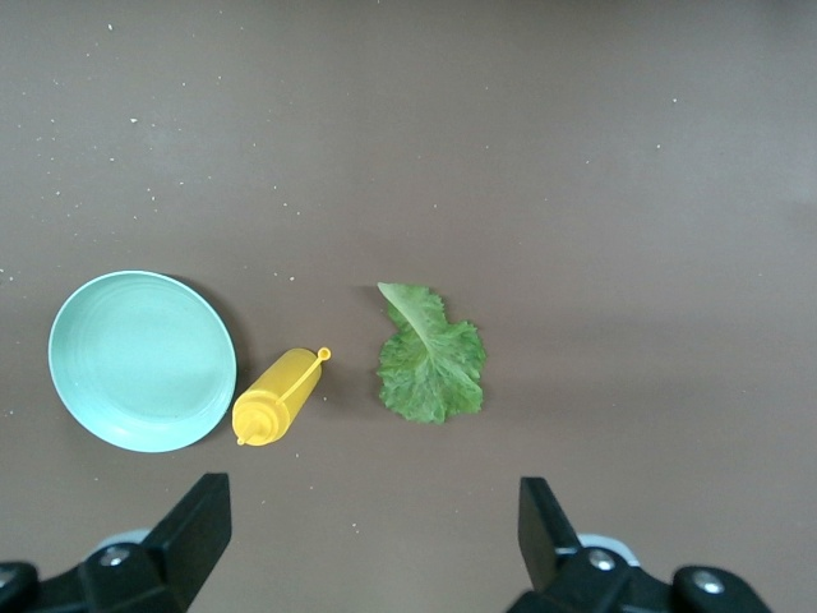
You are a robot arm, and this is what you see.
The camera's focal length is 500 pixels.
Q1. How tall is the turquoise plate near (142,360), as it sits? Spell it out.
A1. one inch

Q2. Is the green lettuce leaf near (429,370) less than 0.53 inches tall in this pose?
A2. nope

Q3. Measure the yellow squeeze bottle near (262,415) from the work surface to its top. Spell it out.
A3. six inches

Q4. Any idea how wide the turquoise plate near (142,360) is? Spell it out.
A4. eight inches

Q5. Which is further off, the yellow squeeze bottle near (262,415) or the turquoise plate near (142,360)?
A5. the turquoise plate

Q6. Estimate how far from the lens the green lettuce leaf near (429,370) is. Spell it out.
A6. twenty-one inches

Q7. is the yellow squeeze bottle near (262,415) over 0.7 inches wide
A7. yep

